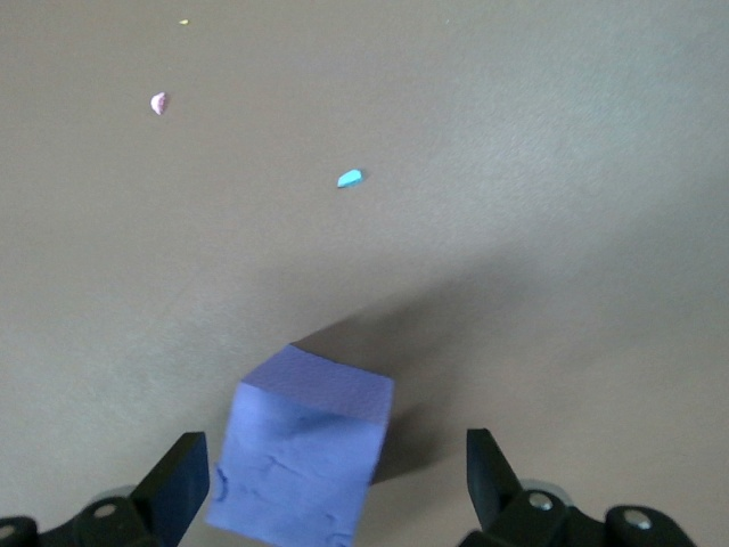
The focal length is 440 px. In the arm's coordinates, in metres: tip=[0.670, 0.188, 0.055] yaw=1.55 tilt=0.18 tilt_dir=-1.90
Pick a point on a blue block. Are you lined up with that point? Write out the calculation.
Blue block: pixel (310, 415)
Where the gripper would land: (338, 433)
Offset right in the image ≈ -0.010 m
Offset up in the image ≈ 0.007 m
Image right, in the arm's axes = (cos(yaw), sin(yaw)) = (cos(1.55), sin(1.55)) = (0.021, 1.000)
Image up, in the arm's axes = (-sin(yaw), cos(yaw)) = (-1.000, 0.021)
Move = offset right × image right + offset up × image up = -0.010 × (0.021, 1.000) + 0.007 × (-1.000, 0.021) = (-0.007, -0.010) m
New position = tip + move = (0.670, 0.188) + (-0.007, -0.010) = (0.663, 0.178) m
Length of the move = √((-0.007)² + (-0.010)²) = 0.012 m
Lined up (within 0.02 m)? 0.012 < 0.02, so yes
